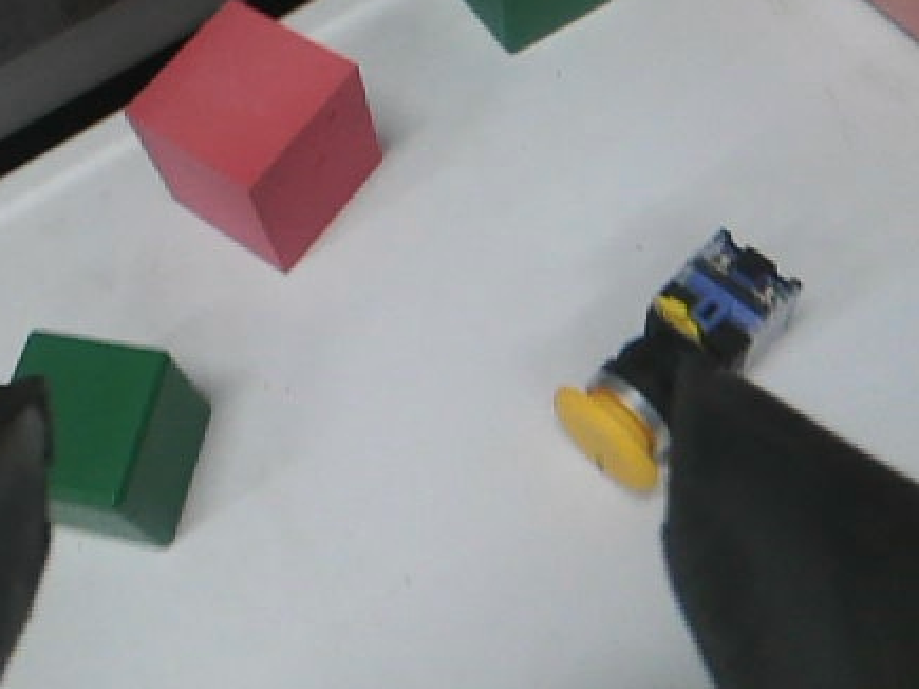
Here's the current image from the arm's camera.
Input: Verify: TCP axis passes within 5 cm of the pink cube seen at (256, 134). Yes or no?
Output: yes
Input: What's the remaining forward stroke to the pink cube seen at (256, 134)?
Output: 22.7 cm
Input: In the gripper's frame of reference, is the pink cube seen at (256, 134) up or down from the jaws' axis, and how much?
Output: 2.4 cm down
